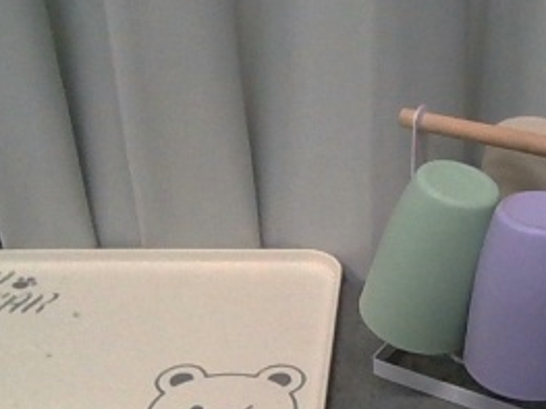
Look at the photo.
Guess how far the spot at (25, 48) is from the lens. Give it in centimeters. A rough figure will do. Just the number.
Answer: 67
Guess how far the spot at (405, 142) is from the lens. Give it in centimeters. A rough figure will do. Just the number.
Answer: 58
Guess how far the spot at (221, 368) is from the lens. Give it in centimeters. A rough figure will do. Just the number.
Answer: 60
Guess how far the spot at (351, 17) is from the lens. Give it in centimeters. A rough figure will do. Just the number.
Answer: 62
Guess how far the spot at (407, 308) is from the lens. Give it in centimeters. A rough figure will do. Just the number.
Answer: 50
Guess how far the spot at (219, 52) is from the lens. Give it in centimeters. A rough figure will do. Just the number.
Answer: 65
